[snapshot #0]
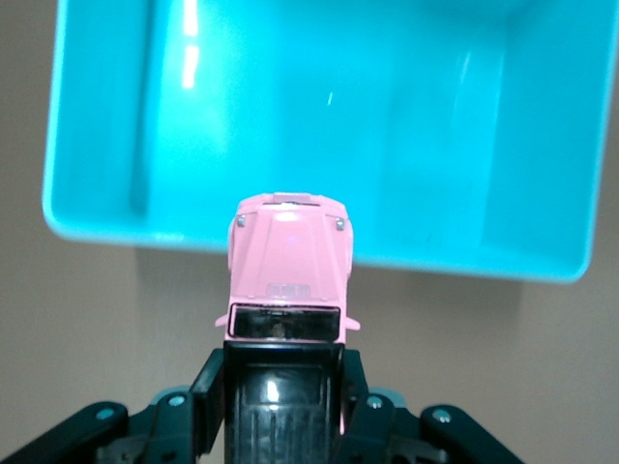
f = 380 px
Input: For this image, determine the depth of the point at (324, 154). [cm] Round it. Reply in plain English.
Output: It's roughly 31 cm from the lens.
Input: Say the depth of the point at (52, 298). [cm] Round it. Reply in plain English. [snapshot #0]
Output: Approximately 27 cm.
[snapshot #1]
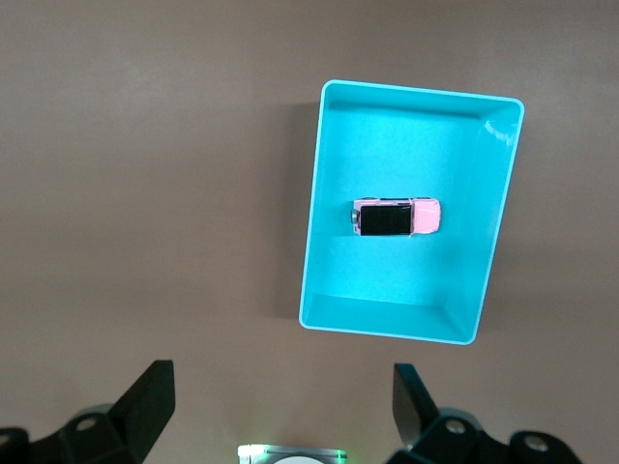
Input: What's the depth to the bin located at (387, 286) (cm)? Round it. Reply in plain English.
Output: 59 cm or so.
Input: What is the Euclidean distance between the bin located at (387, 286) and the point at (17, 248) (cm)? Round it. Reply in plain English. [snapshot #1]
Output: My estimate is 60 cm.
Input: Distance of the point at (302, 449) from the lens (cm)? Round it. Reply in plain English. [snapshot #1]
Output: Approximately 66 cm.
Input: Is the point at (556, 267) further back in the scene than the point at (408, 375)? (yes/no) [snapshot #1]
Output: Yes.
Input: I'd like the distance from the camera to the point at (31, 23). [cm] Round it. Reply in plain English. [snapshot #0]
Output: 27 cm.
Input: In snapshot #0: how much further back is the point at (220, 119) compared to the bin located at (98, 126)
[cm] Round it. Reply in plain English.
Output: By about 7 cm.
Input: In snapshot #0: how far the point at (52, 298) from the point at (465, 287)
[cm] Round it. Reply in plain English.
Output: Just about 33 cm.
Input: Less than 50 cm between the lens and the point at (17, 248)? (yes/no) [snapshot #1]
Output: No.
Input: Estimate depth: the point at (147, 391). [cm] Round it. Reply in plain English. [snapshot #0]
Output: Maybe 29 cm.
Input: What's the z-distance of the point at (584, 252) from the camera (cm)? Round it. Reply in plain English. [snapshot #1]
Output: Somewhere near 56 cm.
